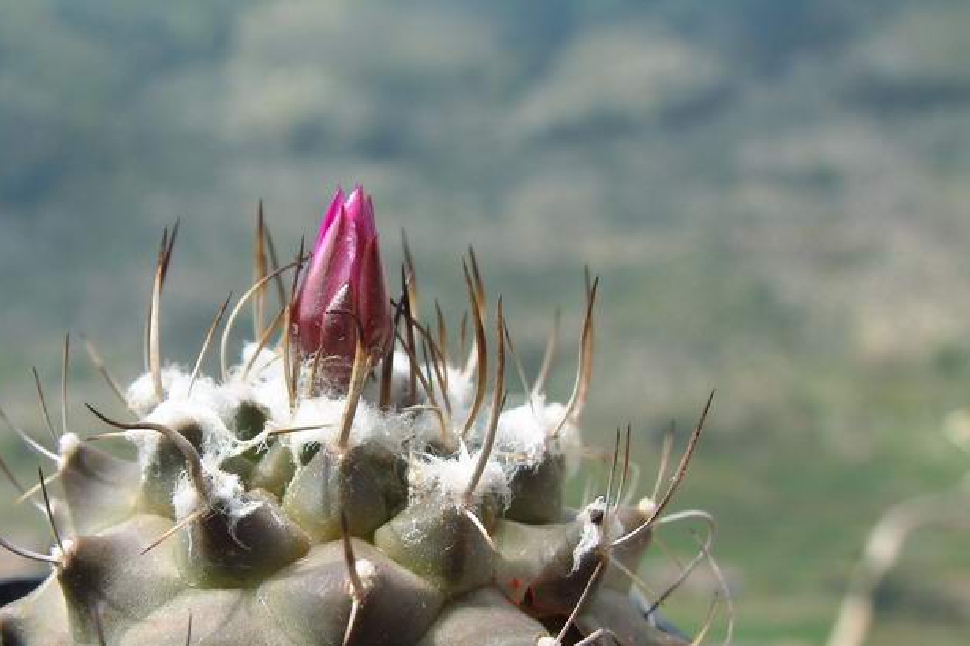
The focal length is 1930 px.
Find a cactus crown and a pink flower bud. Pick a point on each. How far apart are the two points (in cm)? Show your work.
Cactus crown: pixel (336, 547), depth ~ 11.9 cm
Pink flower bud: pixel (343, 290), depth ~ 12.9 cm
Difference in the image plane ~ 1.7 cm
Depth difference = 12.9 - 11.9 = 1.0 cm
Distance = sqrt(difference in the image plane**2 + depth difference**2) = sqrt(1.7**2 + 1.0**2) = 2.0 cm
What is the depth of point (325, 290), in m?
0.13
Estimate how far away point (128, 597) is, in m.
0.12
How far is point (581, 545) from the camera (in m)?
0.12
